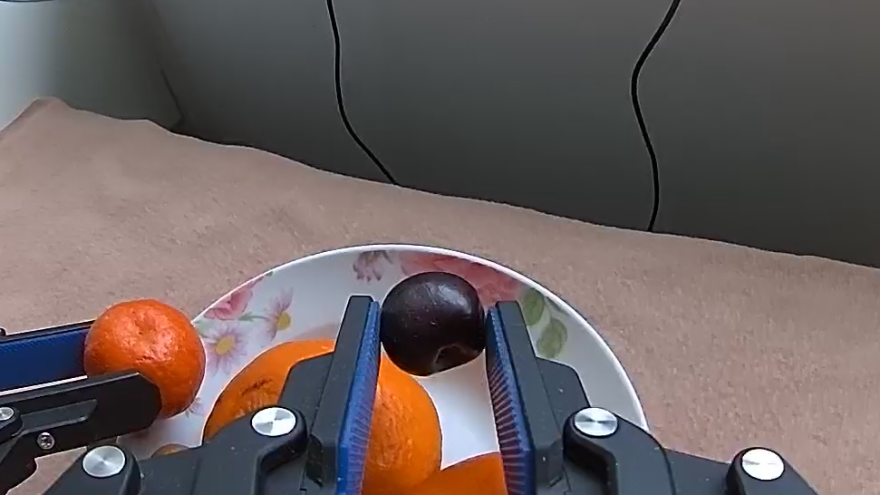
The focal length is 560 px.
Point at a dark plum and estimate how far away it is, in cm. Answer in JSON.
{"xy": [433, 334], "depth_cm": 11.7}
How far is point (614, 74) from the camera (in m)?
0.344
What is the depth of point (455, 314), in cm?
11.9
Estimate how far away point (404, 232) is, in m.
0.264
